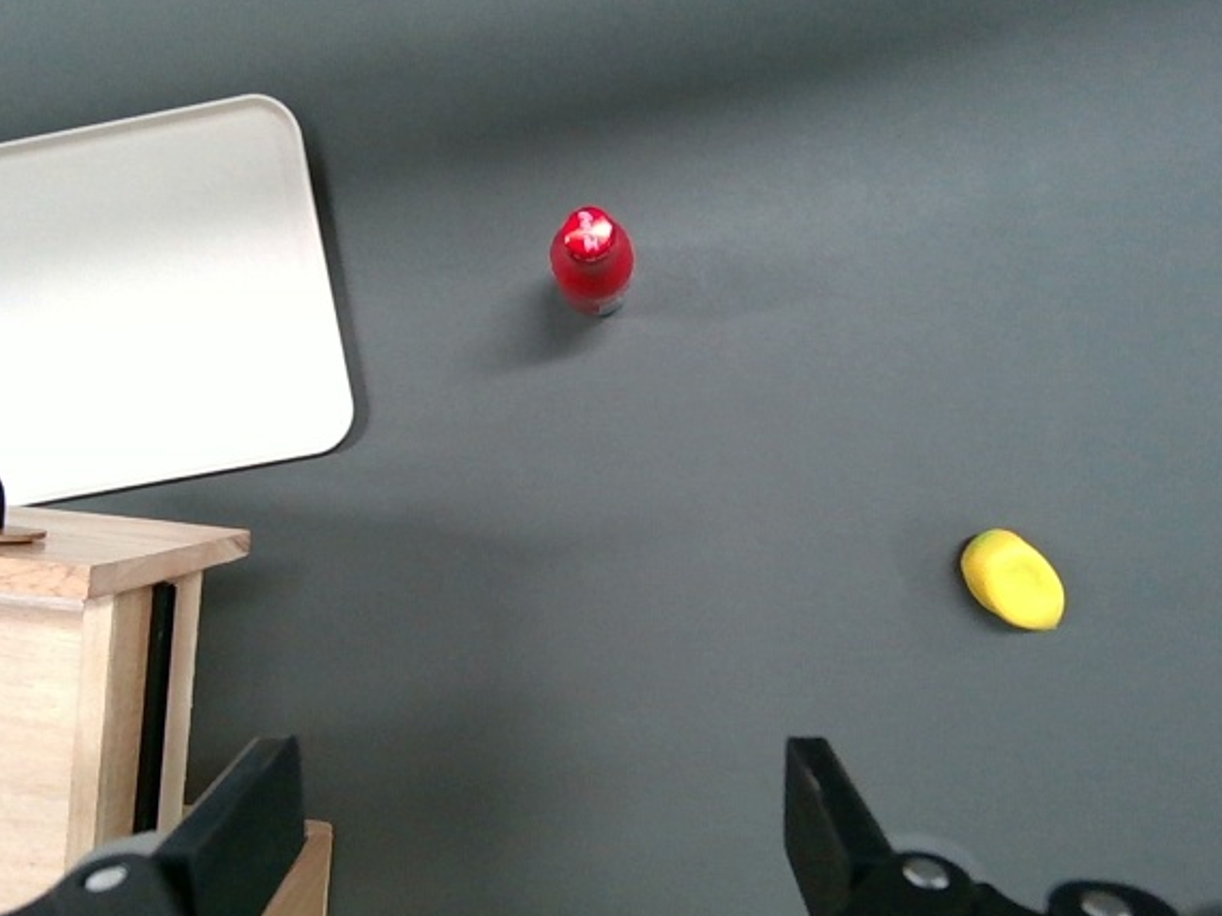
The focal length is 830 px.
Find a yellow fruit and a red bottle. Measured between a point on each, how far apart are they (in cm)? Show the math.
Yellow fruit: at (1006, 570), depth ~ 60.0 cm
Red bottle: at (591, 249), depth ~ 44.5 cm
Gap across the image ~ 36.0 cm
Depth gap = 60.0 - 44.5 = 15.5 cm
Total distance = sqrt(gap across the image**2 + depth gap**2) = sqrt(36.0**2 + 15.5**2) = 39.2 cm
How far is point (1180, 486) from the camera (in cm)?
63.0
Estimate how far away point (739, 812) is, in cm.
65.2
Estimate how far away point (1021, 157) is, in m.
0.62
